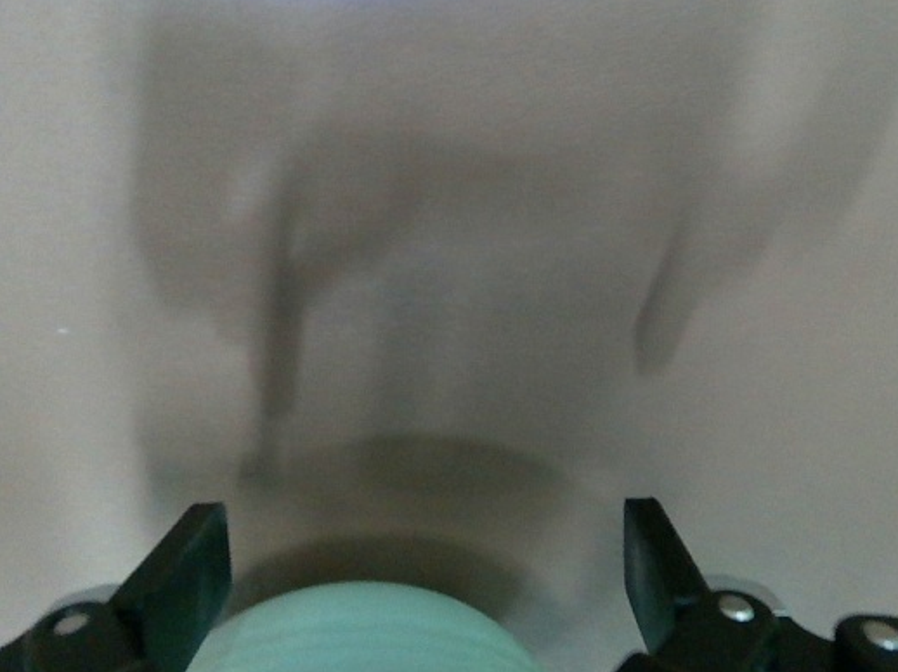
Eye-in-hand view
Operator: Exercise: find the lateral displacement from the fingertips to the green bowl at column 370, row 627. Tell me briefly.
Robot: 0.6 inches to the left or so.
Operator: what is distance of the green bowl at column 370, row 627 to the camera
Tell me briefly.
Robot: 6.6 inches from the camera.
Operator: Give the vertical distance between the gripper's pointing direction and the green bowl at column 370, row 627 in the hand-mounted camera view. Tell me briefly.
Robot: The green bowl at column 370, row 627 is 1.2 inches down.
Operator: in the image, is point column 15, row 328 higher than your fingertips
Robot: Yes.
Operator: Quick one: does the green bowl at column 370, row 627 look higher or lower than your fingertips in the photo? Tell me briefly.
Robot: In the photo, the green bowl at column 370, row 627 appears lower than the fingertips.
